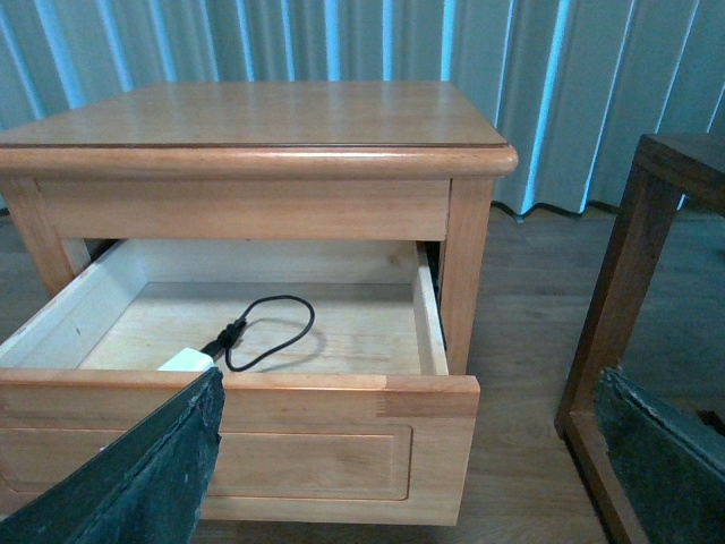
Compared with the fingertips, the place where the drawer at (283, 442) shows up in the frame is lower.
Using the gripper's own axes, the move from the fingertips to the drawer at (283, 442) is 60 mm to the left, 170 mm down and 124 mm forward.
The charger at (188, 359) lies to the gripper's left.
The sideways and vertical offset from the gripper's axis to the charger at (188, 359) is 171 mm to the left and 205 mm down.
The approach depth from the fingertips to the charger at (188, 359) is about 246 mm.
